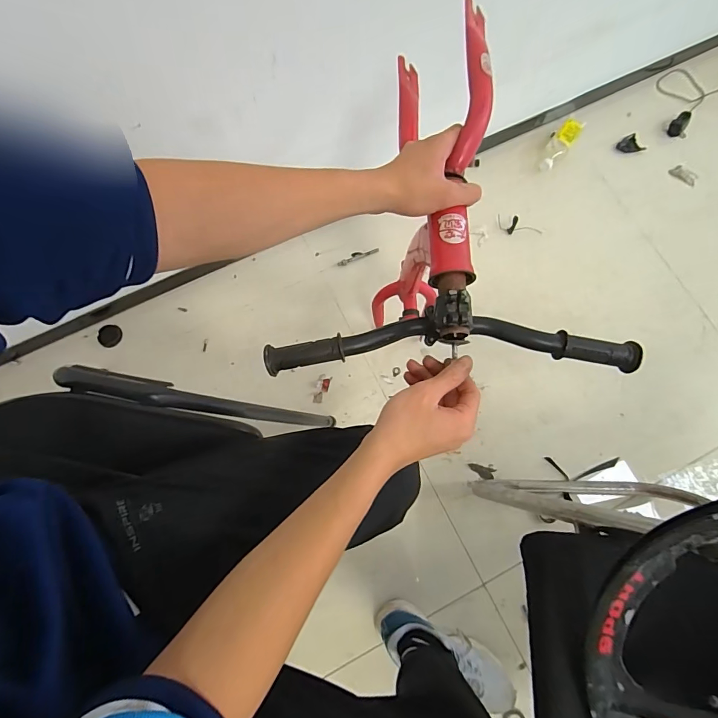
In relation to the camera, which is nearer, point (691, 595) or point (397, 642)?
point (691, 595)

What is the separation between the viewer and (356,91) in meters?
0.772

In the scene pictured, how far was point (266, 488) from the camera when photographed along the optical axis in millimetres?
406

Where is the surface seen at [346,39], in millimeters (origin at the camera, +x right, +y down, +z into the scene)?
(-21, -541, 678)

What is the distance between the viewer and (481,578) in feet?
2.779

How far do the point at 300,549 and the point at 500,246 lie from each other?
3.064 ft

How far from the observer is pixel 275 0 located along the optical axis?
538mm

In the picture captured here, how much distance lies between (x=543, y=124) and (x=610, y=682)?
1237 mm

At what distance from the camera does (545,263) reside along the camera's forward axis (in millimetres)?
1006

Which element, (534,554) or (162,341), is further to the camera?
(162,341)

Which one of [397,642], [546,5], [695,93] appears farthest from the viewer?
[695,93]

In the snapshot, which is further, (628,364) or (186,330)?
(186,330)

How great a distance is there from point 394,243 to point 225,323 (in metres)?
0.462

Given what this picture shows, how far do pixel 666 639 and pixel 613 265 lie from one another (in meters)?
0.850

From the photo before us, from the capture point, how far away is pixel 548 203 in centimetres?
104.0

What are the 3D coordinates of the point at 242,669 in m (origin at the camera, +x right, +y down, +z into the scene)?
(-0.076, 0.204, 0.263)

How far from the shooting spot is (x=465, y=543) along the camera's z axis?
2.841ft

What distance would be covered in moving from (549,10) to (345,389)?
89.2cm

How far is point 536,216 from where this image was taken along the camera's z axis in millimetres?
1031

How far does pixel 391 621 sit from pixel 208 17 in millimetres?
1007

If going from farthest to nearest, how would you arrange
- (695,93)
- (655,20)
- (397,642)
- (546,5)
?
(695,93) > (655,20) > (546,5) > (397,642)

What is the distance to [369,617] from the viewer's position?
2.697ft

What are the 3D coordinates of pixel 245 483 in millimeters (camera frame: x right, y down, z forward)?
(-115, 126, 407)
